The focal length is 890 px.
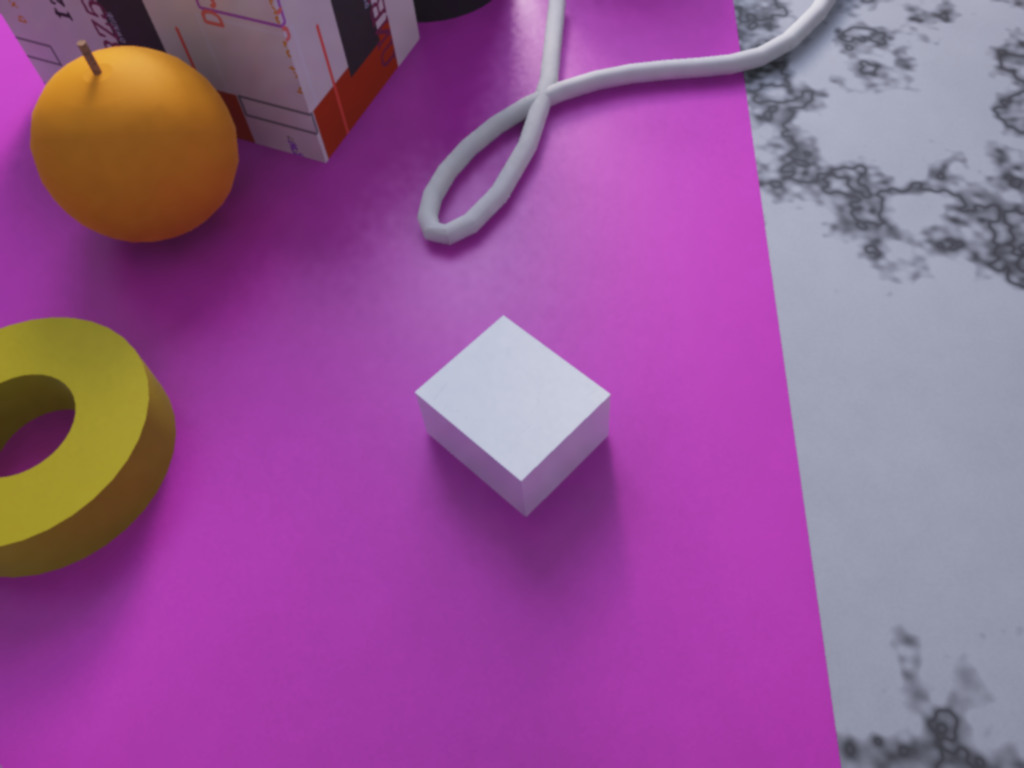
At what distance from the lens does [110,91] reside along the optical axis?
0.833 ft

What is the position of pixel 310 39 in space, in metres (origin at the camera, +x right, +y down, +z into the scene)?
(-0.064, -0.109, 0.280)

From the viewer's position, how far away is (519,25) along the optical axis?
0.345 metres

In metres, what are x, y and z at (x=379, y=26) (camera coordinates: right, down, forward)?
(-0.047, -0.127, 0.315)

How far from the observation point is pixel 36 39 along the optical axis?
1.058 ft

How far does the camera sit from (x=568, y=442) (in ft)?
0.736

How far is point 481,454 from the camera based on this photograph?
225 millimetres

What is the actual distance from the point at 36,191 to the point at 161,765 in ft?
0.685

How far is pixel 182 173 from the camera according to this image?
0.263 metres

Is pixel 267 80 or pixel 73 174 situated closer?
pixel 73 174

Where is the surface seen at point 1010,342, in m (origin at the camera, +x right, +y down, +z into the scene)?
(0.141, -0.012, 0.251)

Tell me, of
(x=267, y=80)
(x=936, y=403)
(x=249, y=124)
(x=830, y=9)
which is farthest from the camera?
(x=830, y=9)

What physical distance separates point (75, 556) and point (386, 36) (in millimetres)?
204

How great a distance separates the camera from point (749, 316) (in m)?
0.263

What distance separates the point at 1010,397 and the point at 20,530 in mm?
261

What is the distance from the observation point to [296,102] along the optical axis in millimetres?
290

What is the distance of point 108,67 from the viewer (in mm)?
258

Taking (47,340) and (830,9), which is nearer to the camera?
(47,340)

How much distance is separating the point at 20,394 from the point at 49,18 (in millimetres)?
144

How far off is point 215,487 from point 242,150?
0.442ft

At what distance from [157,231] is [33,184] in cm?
7.7

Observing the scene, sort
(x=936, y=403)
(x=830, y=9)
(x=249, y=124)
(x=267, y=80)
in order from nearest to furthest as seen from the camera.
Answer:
(x=936, y=403)
(x=267, y=80)
(x=249, y=124)
(x=830, y=9)

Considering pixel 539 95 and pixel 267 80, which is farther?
pixel 539 95
